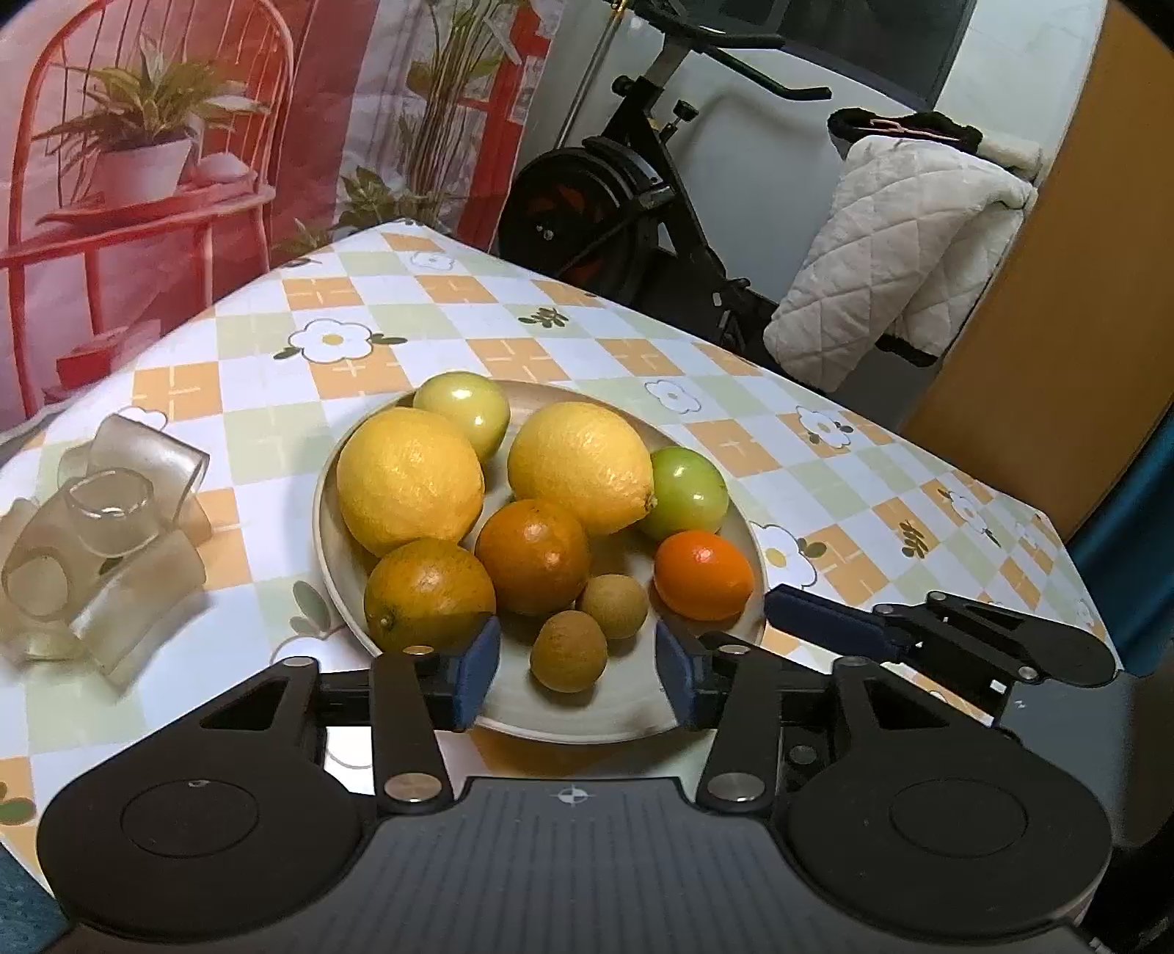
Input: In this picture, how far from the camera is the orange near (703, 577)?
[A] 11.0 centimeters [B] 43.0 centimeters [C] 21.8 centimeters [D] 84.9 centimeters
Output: C
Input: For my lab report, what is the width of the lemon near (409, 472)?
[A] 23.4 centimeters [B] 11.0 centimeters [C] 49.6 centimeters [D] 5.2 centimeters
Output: D
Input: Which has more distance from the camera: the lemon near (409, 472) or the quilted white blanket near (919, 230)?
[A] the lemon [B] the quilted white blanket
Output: B
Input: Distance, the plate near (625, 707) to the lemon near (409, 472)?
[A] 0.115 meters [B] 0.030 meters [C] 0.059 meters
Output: A
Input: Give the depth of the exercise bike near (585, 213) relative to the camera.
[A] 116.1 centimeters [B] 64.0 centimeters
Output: A
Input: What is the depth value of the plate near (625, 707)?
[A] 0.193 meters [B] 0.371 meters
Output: A
